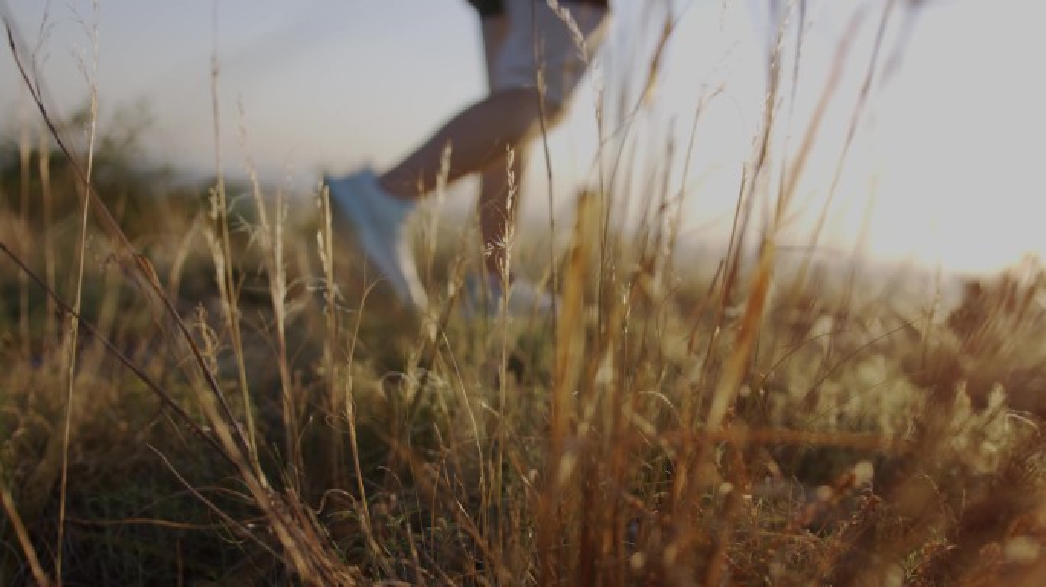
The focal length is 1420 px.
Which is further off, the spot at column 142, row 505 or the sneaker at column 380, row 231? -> The sneaker at column 380, row 231 is more distant.
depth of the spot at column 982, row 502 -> Its depth is about 1.51 meters.
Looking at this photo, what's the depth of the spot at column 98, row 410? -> Depth: 1.98 meters.
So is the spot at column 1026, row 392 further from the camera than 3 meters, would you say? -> No.
